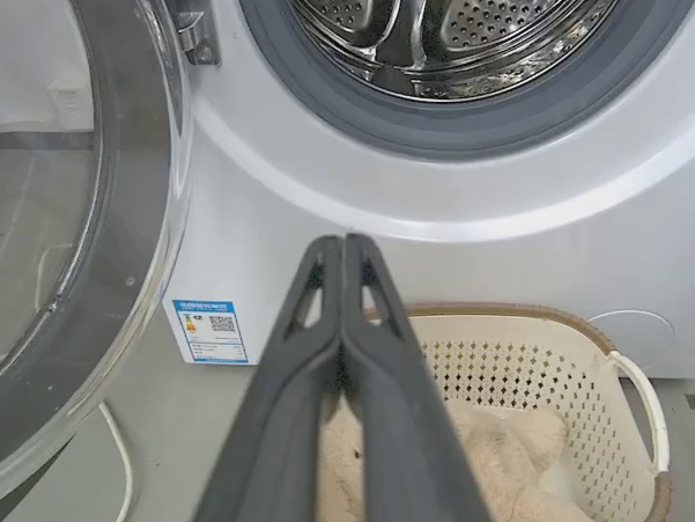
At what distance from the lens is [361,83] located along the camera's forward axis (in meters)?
0.477

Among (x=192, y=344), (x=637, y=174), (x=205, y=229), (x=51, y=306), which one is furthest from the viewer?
(x=192, y=344)

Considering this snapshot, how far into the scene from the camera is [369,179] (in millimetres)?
513

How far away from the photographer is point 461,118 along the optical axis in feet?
1.574

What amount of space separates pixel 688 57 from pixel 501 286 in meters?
0.258

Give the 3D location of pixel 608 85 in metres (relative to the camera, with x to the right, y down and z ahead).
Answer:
(0.205, -0.138, 0.431)

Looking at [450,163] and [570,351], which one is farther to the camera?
[570,351]

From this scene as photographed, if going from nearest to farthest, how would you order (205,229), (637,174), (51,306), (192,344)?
(51,306) → (637,174) → (205,229) → (192,344)

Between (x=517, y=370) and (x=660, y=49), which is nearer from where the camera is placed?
(x=660, y=49)

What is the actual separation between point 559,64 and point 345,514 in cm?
41.2

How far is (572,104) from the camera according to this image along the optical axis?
445 mm

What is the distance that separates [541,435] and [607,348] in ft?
0.376

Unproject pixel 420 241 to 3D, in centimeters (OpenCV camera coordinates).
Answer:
(6.8, -1.8, 53.1)

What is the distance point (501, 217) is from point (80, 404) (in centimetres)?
37.8

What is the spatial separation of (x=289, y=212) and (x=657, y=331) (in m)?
0.400

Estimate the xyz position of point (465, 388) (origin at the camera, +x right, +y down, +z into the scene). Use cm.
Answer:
(12.8, 13.8, 62.6)

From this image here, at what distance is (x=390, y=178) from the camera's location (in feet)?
1.672

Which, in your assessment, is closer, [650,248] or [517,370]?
[650,248]

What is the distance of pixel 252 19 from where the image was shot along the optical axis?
16.67 inches

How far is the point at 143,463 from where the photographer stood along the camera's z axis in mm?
641

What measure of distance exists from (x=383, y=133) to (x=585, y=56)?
0.175m

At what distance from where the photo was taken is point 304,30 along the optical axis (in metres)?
0.435

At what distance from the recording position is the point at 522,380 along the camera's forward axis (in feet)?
2.008
